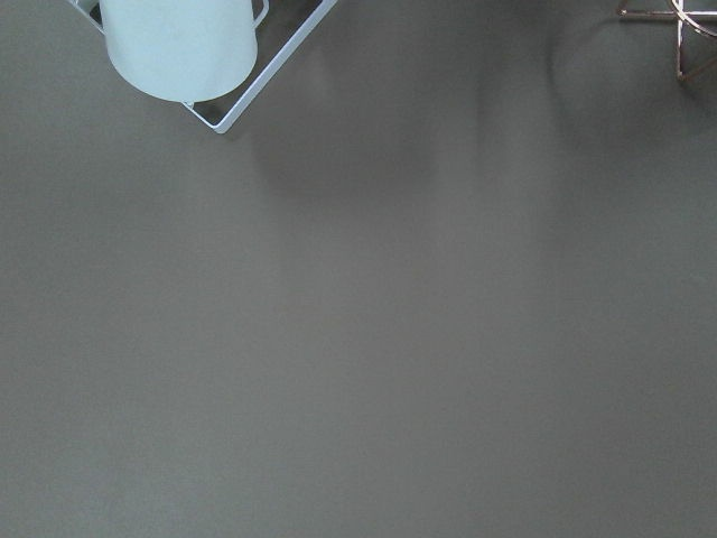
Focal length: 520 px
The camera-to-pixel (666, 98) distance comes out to 35 cm.
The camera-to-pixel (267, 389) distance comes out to 36 cm.
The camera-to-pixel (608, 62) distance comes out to 35 cm.
